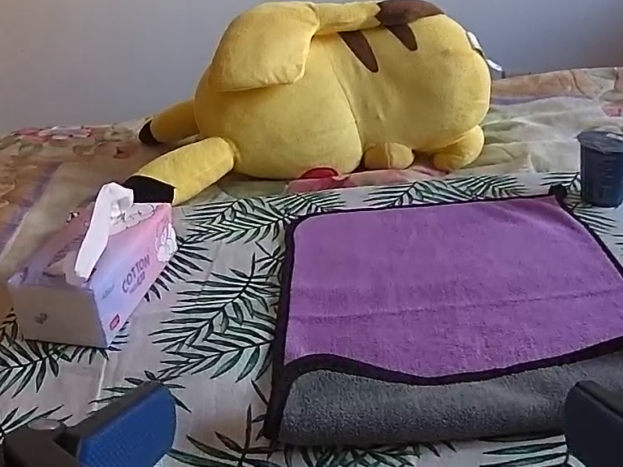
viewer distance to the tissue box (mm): 412
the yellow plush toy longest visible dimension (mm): 375
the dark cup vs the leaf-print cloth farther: dark cup
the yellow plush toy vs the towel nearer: towel
